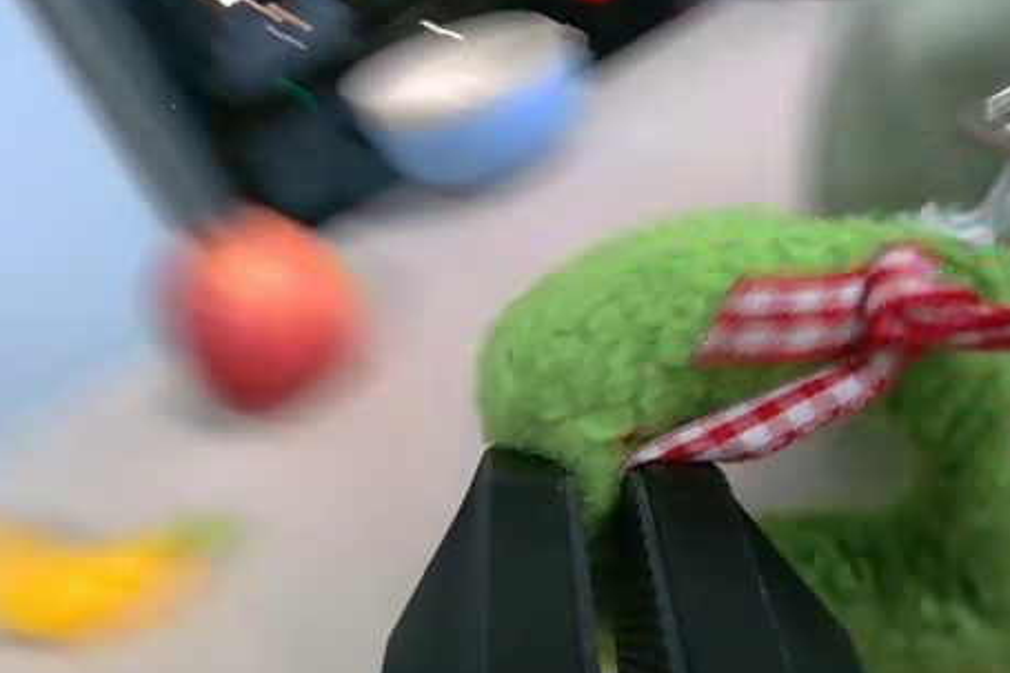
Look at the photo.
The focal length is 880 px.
Query: Please work out how wide the red apple is. [cm] Roughly is fine. Leave out the unit.
Result: 8
Query: Which object has the greater depth, the green plush keychain or the red apple?
Result: red apple
